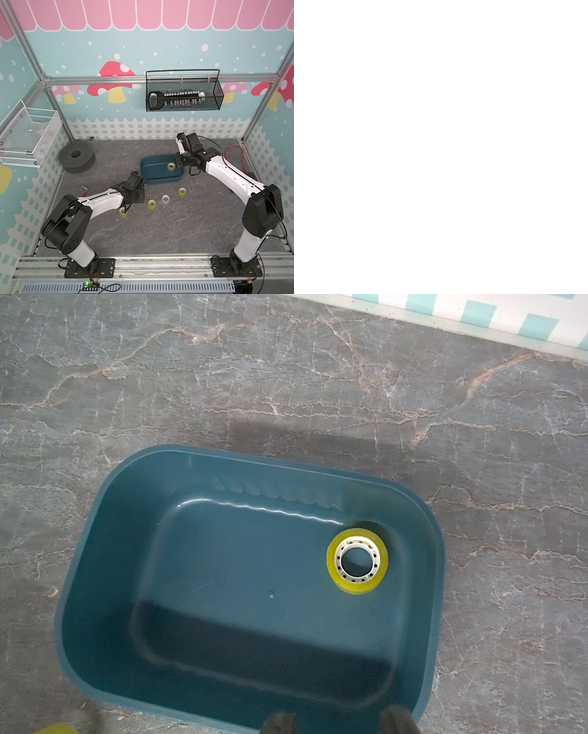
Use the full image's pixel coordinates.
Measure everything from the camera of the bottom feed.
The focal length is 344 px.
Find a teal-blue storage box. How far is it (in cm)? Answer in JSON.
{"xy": [108, 575], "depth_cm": 26.1}
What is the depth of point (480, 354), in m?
0.33
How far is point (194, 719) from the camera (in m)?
0.21
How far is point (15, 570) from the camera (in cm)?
30.6
